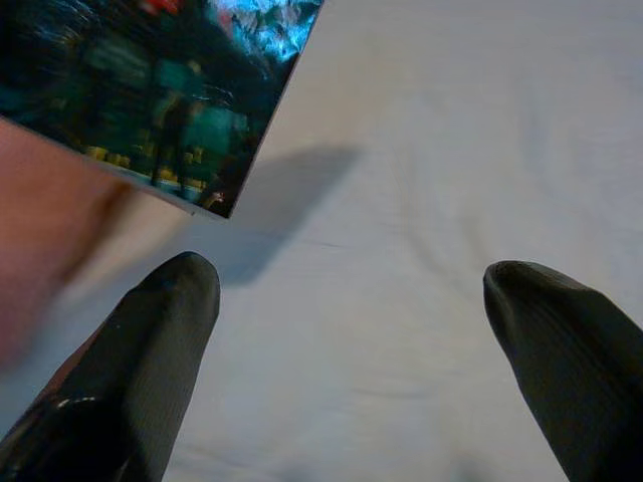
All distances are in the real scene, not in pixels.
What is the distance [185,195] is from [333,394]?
128 millimetres

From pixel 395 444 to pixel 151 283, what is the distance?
15.8 cm

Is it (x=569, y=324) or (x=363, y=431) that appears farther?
(x=363, y=431)

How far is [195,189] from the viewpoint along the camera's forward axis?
212 millimetres

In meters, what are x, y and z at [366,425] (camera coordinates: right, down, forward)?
(0.022, 0.091, 0.200)

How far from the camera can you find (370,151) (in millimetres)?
369

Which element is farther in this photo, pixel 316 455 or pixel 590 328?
pixel 316 455

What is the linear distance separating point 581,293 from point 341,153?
311 millimetres

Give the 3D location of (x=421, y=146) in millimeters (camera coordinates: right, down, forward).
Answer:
(90, -84, 366)

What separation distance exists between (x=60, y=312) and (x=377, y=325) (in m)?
0.202

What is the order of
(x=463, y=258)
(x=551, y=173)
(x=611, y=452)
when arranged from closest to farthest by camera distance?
(x=611, y=452) → (x=463, y=258) → (x=551, y=173)

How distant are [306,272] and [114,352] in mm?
208

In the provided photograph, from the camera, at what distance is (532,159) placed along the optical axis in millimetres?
331

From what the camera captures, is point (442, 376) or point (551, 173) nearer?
point (442, 376)

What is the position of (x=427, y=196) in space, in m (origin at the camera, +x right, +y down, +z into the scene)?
(0.081, -0.033, 0.312)

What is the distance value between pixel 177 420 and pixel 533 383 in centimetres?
7.1

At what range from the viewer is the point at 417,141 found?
0.373m

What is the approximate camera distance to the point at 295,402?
0.211 m

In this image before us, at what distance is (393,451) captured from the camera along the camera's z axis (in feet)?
0.628

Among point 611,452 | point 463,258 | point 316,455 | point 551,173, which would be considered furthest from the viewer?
point 551,173

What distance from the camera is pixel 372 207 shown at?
0.310m

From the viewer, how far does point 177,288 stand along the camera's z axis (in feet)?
0.261

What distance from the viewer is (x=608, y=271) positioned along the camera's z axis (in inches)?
9.43
